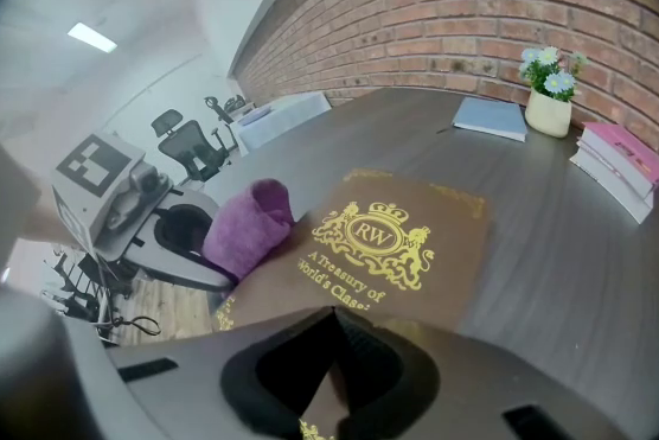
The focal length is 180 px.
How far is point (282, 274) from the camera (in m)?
0.140
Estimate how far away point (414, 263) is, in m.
0.114
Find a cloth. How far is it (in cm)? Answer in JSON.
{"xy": [255, 221], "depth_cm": 13.0}
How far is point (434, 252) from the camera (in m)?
0.115
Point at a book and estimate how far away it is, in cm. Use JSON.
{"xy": [471, 120], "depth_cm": 28.8}
